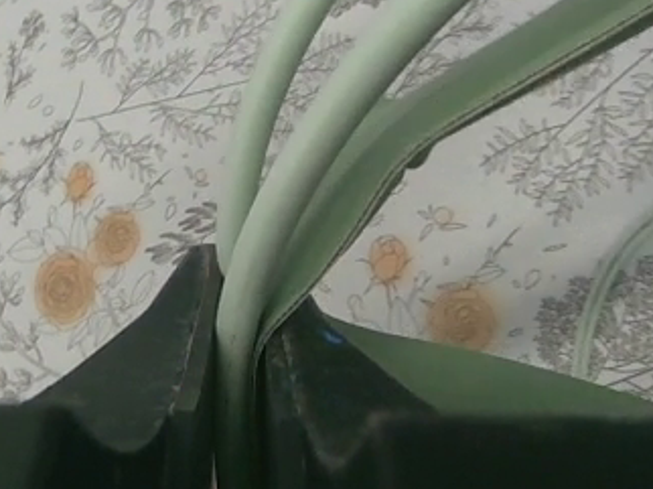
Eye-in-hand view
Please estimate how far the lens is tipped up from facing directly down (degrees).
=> Roughly 21 degrees.
